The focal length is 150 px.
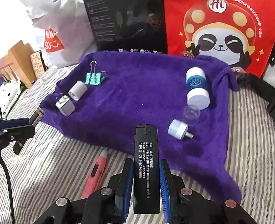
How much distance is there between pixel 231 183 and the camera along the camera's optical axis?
121mm

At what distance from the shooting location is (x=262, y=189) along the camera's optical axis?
12.3 cm

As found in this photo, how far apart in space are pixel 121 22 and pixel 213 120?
29.8 cm

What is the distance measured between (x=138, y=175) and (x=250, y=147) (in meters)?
0.180

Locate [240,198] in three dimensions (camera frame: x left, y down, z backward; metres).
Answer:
(-0.116, 0.096, -0.113)

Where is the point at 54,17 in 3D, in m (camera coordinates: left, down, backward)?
(0.211, -0.244, -0.271)

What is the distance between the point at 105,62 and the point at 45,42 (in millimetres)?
221

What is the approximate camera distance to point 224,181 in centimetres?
12.2

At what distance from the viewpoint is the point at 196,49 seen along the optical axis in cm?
26.5

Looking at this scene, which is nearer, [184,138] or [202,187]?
[202,187]

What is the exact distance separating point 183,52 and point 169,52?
3.6 cm

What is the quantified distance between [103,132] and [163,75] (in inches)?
6.98

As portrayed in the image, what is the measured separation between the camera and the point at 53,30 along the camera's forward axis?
0.950 ft

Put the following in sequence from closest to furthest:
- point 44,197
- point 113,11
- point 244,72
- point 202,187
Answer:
point 202,187
point 44,197
point 244,72
point 113,11

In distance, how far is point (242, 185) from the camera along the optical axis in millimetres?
138

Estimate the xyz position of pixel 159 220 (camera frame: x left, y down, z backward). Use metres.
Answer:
(-0.024, 0.126, -0.136)

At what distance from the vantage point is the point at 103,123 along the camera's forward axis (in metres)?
0.240

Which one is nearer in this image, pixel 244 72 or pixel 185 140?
pixel 185 140

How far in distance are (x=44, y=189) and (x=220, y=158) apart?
260mm

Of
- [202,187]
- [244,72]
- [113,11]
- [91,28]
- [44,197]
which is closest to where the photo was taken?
[202,187]

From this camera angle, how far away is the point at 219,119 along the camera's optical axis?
7.16 inches

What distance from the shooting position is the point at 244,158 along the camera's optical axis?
0.161 meters

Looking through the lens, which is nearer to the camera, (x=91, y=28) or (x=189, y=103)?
(x=189, y=103)
